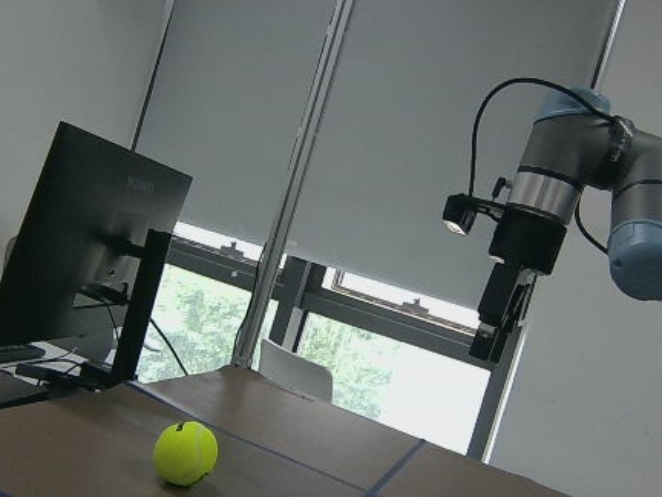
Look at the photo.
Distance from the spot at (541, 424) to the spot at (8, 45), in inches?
Taking depth into account, the spot at (8, 45) and the spot at (541, 424) are 81.7 inches apart.
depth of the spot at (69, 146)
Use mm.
The spot at (69, 146) is at a depth of 954 millimeters.
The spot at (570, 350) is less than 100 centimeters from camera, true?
No.
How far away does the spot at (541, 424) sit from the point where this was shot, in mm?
The spot at (541, 424) lies at roughly 2325 millimeters from the camera.
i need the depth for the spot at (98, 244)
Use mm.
Along the camera's viewing axis, the spot at (98, 244) is 1122 millimeters out.
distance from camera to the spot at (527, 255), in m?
Relative to the camera, the spot at (527, 255) sits at a depth of 0.768 meters.
